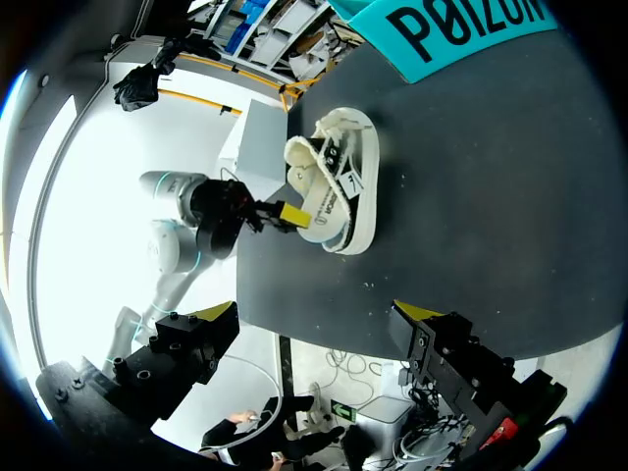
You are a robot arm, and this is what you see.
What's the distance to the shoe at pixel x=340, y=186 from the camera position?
Somewhere near 27 centimetres.
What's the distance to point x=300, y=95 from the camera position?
Somewhere near 190 centimetres.
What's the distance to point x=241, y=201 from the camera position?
Somewhere near 28 centimetres.
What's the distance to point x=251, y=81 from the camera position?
Somewhere near 177 centimetres.
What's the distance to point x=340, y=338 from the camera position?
Somewhere near 31 centimetres.
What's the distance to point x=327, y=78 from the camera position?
Somewhere near 46 centimetres.
